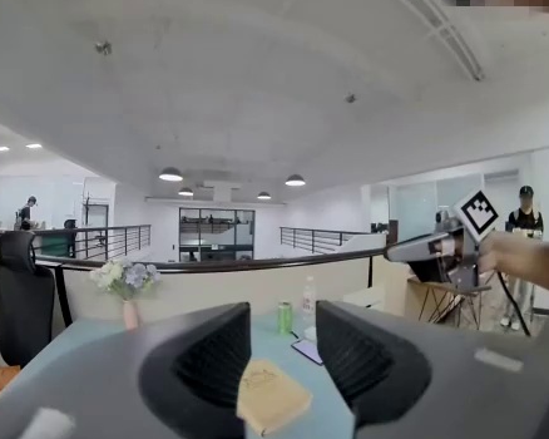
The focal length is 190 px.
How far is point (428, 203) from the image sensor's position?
4.029m

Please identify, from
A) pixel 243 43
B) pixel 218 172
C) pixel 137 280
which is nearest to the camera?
pixel 137 280

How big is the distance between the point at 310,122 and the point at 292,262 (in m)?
3.728

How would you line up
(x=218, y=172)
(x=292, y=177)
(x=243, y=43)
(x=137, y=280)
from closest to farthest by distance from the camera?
(x=137, y=280), (x=243, y=43), (x=292, y=177), (x=218, y=172)

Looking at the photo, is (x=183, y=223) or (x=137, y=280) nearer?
(x=137, y=280)

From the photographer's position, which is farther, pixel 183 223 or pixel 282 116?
pixel 183 223

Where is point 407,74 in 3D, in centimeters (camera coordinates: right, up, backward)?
(214.3, 235.3, -215.0)

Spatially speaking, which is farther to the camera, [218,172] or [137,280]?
[218,172]

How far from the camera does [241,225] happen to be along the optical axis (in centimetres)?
723.0

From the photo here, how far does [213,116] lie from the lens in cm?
355.0

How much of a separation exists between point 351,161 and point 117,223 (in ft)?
20.603

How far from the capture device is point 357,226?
4.791 metres

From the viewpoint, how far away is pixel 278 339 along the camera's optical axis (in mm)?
712

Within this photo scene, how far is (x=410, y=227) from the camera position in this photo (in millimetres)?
4378

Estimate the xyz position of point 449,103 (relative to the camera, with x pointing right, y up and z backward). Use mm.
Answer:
(2942, 1957, -2109)

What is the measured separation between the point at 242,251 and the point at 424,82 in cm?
722.6

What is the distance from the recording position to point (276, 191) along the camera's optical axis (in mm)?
7219

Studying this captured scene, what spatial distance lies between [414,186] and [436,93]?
8.966ft

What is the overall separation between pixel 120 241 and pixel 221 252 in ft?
11.366

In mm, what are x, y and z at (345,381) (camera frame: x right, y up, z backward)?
(32, -77, -70)

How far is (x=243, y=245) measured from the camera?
23.720ft

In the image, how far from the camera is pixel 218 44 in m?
1.953

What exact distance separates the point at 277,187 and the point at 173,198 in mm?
3951
